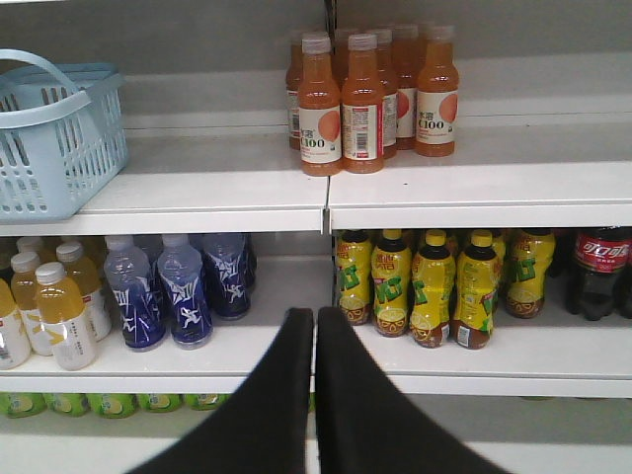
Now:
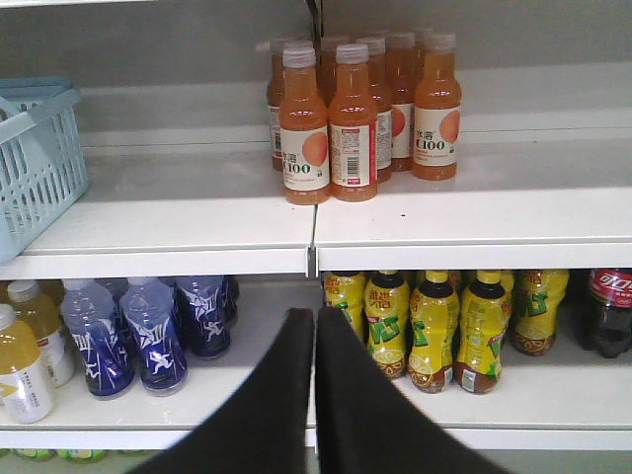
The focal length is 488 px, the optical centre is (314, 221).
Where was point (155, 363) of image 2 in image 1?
[185, 318]
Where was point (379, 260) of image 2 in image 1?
[385, 219]
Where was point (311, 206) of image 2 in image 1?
[325, 177]
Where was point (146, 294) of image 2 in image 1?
[179, 255]
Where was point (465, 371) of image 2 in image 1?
[461, 328]
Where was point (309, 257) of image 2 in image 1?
[323, 217]
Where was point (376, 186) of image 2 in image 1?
[383, 161]
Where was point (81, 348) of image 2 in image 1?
[120, 303]
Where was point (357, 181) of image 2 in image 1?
[366, 155]
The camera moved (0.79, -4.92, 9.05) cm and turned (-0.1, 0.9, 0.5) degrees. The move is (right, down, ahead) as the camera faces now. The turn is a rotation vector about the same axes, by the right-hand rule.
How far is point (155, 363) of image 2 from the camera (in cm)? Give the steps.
Match in image 1: (185, 318)
Lens distortion: small
Without the rotation = (185, 318) rotated by (0.1, -0.9, -0.5) degrees = (178, 319)
Shift in y = 319 - 363 = -44 px
Pixels from centre = 319 - 221 = 98 px
Depth = (focal length · move down - pixels from centre · move ahead) / shift = (488 · (-4.92) - 98 · 9.05) / (-44) = (-2400.96 - 886.9) / (-44) = -3287.86 / (-44) = 74.7 cm
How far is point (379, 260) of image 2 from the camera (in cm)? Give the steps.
Match in image 1: (385, 219)
Lens distortion: small
Without the rotation = (385, 219) rotated by (0.1, -0.9, -0.5) degrees = (377, 218)
Shift in y = 218 - 260 = -42 px
Pixels from centre = 218 - 221 = -3 px
Depth = (focal length · move down - pixels from centre · move ahead) / shift = (488 · (-4.92) - (-3) · 9.05) / (-42) = (-2400.96 - (-27.15)) / (-42) = -2373.81 / (-42) = 56.5 cm
